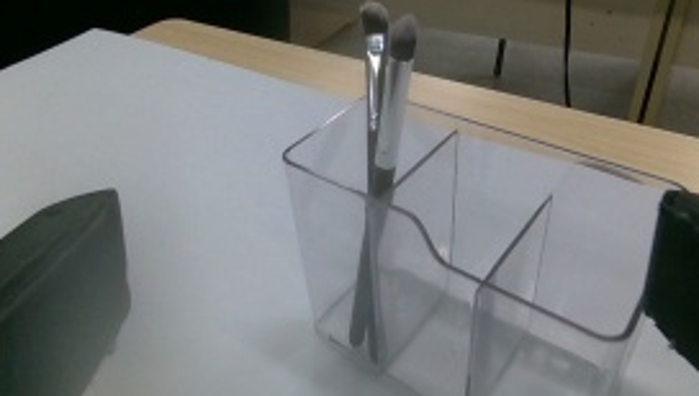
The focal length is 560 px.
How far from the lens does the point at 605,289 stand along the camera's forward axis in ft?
0.714

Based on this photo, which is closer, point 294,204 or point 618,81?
point 294,204

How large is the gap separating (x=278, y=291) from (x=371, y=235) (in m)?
0.110

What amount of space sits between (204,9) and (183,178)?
35.06 inches

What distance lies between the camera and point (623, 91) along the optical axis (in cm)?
170.7

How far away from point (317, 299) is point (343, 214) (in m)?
0.065

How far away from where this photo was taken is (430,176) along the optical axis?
21.8cm

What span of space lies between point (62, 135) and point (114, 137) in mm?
46

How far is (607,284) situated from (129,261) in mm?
247

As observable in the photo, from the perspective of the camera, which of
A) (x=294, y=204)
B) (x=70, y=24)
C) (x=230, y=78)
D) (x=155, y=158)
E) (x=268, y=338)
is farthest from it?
(x=70, y=24)

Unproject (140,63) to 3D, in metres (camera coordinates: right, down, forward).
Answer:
(-0.202, -0.130, 0.527)

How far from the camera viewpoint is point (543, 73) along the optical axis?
183.6 cm

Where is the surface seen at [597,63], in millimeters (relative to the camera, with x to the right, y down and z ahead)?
(819, -448, 1843)

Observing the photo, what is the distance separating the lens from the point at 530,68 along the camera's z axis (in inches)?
73.39

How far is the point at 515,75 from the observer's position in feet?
6.019

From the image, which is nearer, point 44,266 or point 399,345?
point 44,266

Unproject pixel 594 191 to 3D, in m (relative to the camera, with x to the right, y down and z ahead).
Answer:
(0.087, -0.002, 0.199)

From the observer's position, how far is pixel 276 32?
4.582 feet

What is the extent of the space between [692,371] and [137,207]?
1.018ft

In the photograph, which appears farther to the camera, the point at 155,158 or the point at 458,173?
the point at 155,158

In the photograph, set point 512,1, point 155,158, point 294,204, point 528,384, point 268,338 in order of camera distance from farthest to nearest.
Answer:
point 512,1 > point 155,158 > point 268,338 > point 294,204 > point 528,384

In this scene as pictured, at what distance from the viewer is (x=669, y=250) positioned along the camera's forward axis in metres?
0.089

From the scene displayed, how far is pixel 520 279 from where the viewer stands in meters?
0.216
